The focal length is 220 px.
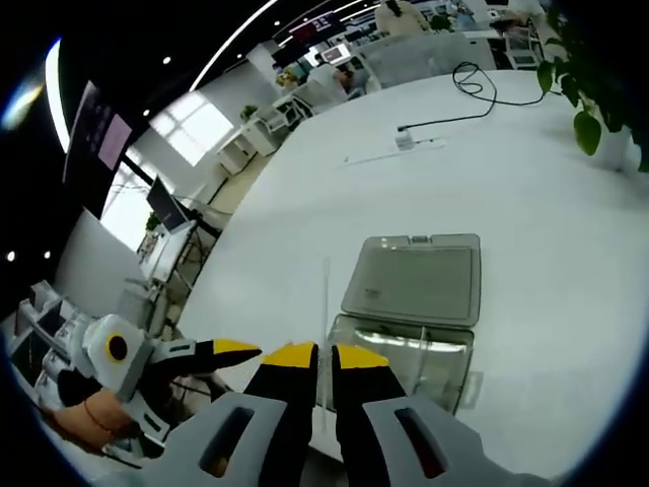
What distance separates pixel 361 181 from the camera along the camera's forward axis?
1.496ft

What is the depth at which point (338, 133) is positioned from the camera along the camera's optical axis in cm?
69.6

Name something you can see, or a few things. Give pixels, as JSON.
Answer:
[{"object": "thin clear divider", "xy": [327, 305]}]

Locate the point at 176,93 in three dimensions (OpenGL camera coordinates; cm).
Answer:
(-367.0, 380.5, -327.4)

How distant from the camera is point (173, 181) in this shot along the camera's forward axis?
3.708m

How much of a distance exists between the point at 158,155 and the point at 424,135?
17.063ft

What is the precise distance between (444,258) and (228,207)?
3688 millimetres

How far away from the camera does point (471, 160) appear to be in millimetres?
314

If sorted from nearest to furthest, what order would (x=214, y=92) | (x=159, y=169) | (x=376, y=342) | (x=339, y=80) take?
1. (x=376, y=342)
2. (x=339, y=80)
3. (x=159, y=169)
4. (x=214, y=92)

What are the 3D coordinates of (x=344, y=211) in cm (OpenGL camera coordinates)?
(3.8, 7.4, -43.0)

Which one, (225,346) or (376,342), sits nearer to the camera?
(225,346)

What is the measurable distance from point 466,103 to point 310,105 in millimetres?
1834

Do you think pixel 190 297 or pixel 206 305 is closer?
pixel 206 305

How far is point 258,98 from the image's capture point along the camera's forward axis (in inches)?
191.19

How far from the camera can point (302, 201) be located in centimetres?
54.3

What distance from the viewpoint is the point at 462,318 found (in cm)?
18.1

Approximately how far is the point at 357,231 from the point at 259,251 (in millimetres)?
274

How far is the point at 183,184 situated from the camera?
12.722ft
